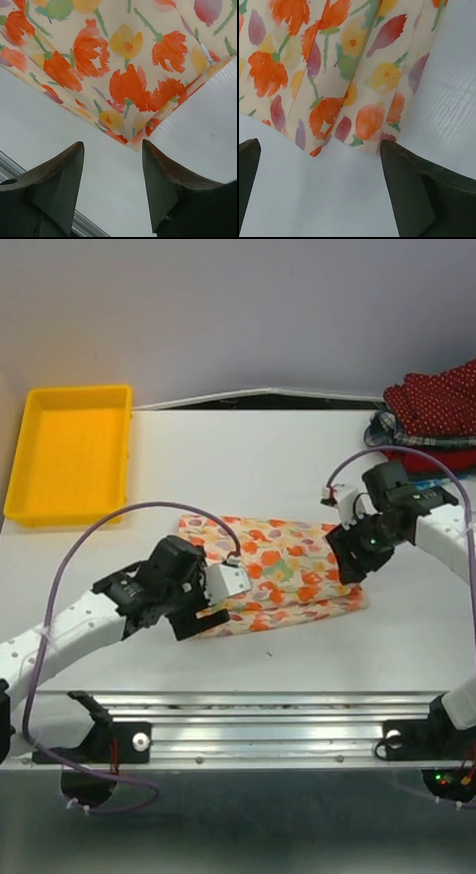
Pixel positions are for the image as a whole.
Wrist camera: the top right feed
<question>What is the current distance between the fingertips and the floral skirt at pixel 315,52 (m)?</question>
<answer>It's 0.084 m.</answer>
